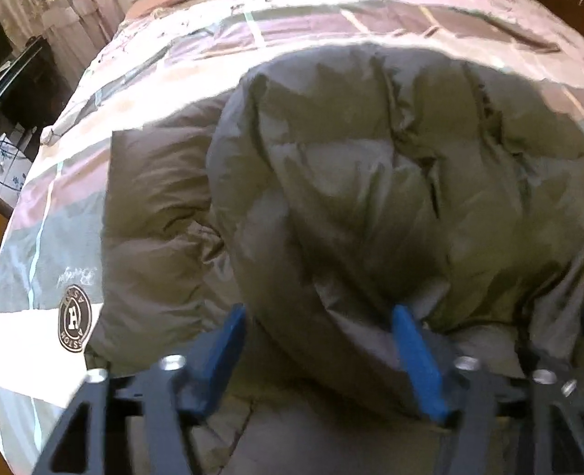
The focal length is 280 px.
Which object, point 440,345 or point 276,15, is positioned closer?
point 440,345

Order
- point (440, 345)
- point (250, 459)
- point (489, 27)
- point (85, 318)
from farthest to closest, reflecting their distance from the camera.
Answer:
point (489, 27), point (85, 318), point (250, 459), point (440, 345)

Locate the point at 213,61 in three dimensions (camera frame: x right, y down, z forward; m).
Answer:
(-0.151, -0.317, 0.429)

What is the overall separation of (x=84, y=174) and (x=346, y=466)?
50.8cm

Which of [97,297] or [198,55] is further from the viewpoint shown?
[198,55]

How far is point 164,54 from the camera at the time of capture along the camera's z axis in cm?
49.8

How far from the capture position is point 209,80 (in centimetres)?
39.8

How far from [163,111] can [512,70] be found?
0.63 m

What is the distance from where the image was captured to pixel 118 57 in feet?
1.88

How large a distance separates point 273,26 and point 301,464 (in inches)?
27.01

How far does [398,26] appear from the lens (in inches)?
16.75

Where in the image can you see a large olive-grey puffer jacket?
[388, 182]

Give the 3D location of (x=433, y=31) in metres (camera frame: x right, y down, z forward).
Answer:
(0.278, -0.431, 0.412)

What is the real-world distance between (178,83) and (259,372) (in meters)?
0.46

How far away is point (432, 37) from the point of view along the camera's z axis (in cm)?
39.9

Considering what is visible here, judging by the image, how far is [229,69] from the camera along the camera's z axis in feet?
1.33

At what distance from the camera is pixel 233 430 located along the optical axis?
0.19 m

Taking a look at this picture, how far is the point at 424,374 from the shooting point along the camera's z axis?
69 mm

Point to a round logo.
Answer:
[73,317]
